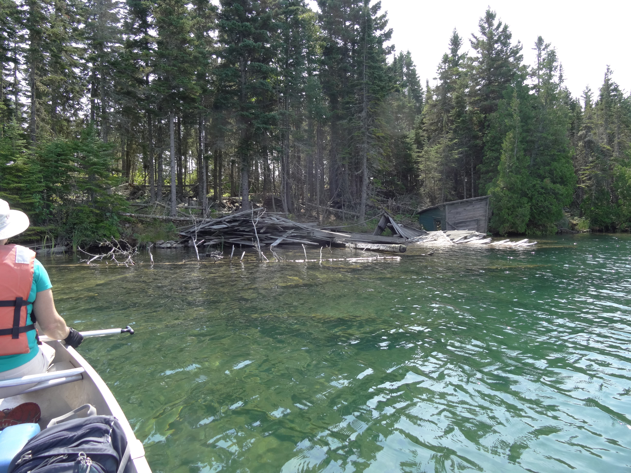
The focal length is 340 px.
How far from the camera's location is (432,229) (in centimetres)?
3362

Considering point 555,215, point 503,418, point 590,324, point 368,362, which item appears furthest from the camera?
point 555,215

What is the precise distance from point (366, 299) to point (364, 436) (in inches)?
219

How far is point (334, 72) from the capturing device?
3300cm

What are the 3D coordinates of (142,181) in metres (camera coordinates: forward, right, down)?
(43.38, -21.78, -6.96)

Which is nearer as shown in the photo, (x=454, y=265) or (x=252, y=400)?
(x=252, y=400)

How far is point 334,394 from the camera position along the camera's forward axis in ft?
15.4

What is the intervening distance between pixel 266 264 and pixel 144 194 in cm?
1925

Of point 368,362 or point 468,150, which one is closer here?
point 368,362

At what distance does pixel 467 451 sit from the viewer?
11.7 ft

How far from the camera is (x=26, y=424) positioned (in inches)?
106

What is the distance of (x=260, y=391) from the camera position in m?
4.76

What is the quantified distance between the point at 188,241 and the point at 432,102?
35.0 m

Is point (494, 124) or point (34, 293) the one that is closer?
point (34, 293)

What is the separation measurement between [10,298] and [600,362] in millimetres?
7783

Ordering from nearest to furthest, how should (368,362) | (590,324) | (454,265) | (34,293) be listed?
(34,293) → (368,362) → (590,324) → (454,265)

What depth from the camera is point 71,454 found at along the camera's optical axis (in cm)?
219

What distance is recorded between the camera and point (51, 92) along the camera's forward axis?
2392cm

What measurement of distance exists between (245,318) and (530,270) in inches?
469

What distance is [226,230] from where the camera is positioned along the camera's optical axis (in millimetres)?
20844

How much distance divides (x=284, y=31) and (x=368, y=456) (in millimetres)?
30438

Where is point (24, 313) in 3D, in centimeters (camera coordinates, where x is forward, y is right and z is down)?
(317, -268, 71)

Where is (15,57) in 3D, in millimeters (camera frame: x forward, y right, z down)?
(22859, -19937, -11917)
